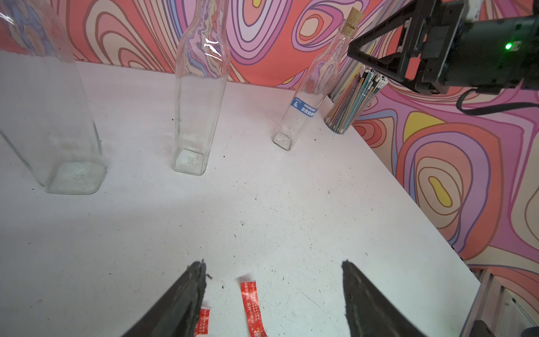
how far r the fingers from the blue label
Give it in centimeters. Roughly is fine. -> 33 cm
